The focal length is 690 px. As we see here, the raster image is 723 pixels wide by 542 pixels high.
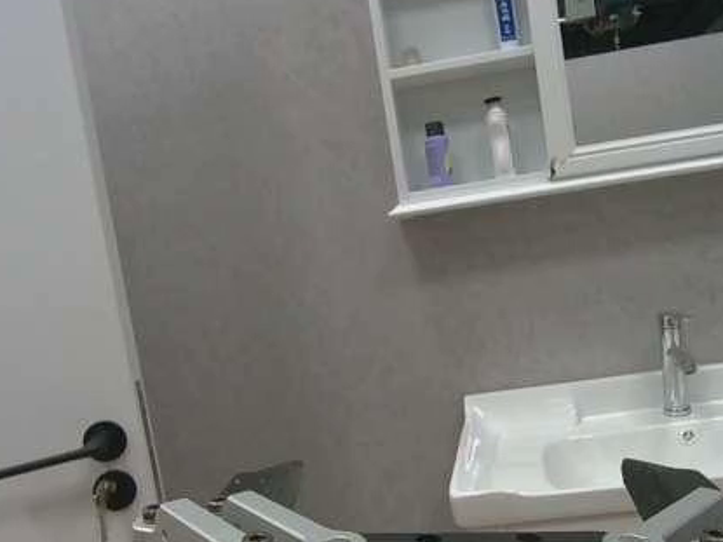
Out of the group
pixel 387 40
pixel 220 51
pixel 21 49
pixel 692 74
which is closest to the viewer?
pixel 21 49

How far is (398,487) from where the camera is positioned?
4.548 ft

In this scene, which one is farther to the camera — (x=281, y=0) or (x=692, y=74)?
(x=281, y=0)

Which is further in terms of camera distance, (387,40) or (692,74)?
(387,40)

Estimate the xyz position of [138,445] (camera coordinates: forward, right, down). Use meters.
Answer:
(0.880, -0.279, 0.220)

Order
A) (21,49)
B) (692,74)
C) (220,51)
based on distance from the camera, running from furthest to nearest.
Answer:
(220,51) > (692,74) > (21,49)

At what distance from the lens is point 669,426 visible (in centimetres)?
115.5

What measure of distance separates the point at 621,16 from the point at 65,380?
103.8 cm

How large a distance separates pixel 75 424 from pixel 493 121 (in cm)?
82.6

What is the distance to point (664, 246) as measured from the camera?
1252mm

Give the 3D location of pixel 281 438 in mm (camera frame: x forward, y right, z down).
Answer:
(1433, -164, 350)

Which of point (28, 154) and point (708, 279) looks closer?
point (28, 154)

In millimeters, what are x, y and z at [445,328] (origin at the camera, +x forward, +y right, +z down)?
(1345, 167, 114)

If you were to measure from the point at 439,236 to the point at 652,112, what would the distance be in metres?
0.444

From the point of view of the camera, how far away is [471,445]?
1.127 meters

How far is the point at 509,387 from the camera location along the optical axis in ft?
4.348

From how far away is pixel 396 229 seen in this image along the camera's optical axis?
4.444 ft

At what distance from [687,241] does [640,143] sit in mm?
233

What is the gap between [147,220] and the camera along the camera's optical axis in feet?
4.805

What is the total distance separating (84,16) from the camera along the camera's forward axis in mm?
1385

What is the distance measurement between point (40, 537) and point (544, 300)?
0.911 metres

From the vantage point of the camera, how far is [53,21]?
87.0cm

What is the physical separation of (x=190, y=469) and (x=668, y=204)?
111.3 centimetres
